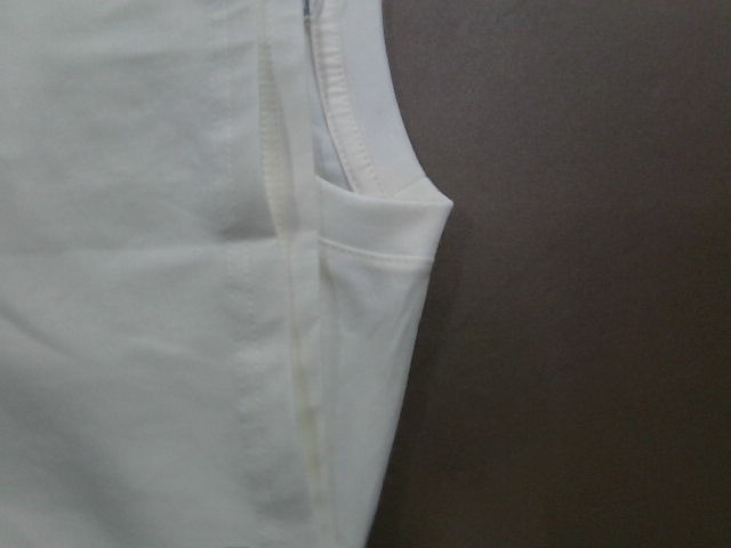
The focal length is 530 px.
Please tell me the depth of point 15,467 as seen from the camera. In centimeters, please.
Estimated at 17.7 cm.
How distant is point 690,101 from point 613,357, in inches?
About 4.3 in apart.
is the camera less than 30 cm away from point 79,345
Yes.
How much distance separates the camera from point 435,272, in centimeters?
Point 435,272 sits about 19.9 cm away.
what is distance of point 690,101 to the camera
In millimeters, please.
Somewhere near 211 mm.
